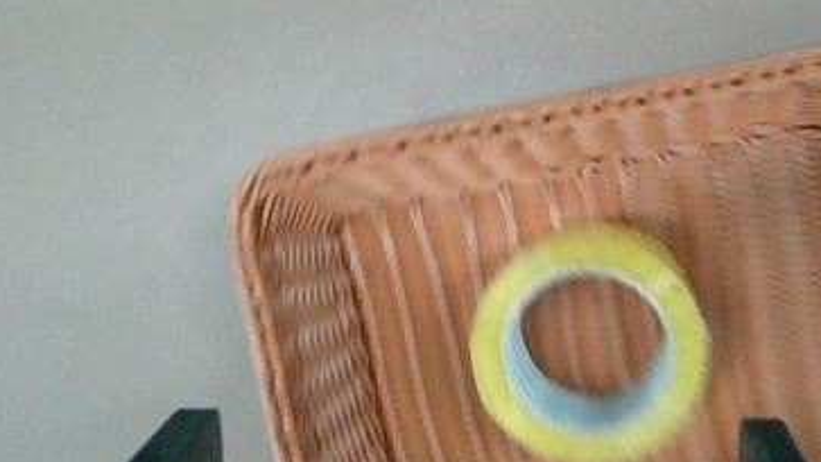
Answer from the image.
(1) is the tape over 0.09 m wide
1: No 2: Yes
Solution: 2
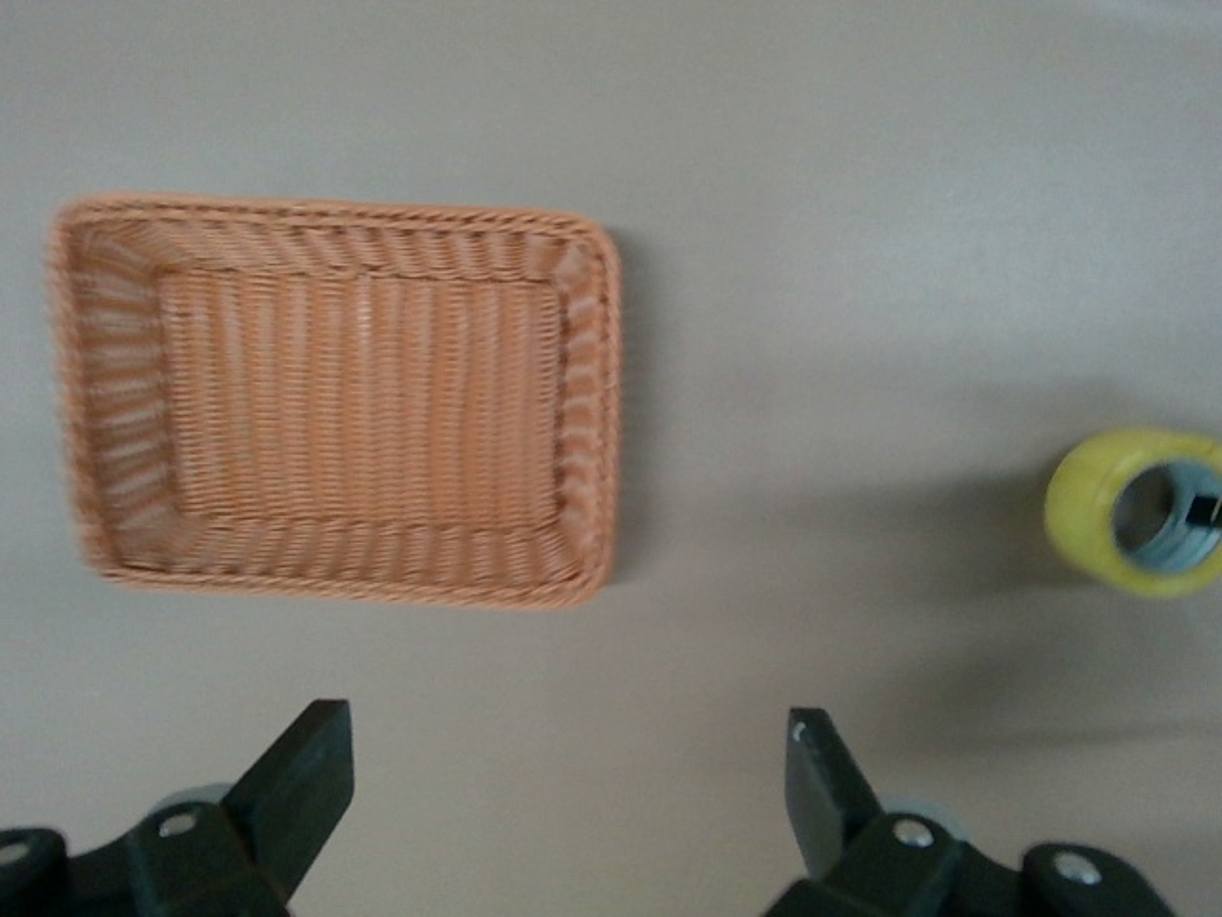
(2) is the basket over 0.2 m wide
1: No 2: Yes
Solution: 2
